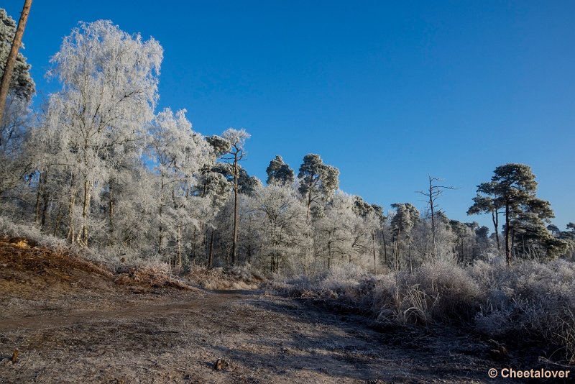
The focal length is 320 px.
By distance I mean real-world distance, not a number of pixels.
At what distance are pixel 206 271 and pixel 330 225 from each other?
71.2ft

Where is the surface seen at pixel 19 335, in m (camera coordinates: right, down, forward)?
(-3.32, 1.77, 3.91)

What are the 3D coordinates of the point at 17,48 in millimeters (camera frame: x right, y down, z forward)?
(-6893, -3662, 8070)

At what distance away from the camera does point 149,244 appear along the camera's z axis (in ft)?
78.0

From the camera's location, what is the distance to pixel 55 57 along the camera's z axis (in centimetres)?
1386

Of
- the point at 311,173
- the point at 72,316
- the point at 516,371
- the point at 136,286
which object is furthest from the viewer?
the point at 311,173

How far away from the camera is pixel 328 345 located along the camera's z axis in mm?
4992

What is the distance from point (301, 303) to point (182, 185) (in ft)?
52.1

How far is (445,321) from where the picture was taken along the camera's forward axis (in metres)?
6.47

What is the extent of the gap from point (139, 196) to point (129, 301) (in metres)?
14.1

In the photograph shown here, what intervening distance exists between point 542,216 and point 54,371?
37.4 metres

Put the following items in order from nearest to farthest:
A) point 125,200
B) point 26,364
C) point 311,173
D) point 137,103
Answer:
point 26,364 < point 137,103 < point 125,200 < point 311,173

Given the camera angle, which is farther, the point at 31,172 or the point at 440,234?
the point at 440,234

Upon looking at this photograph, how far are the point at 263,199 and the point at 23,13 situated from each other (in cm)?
2707

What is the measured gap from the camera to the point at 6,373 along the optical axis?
9.02 ft

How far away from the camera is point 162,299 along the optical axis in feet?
28.9

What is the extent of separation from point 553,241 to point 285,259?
25200mm

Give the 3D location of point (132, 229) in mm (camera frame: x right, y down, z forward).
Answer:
(-10316, 2513, 21047)

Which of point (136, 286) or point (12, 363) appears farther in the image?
point (136, 286)

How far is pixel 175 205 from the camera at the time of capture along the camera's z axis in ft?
74.7

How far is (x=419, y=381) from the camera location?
3.46 m

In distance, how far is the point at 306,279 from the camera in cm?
1459
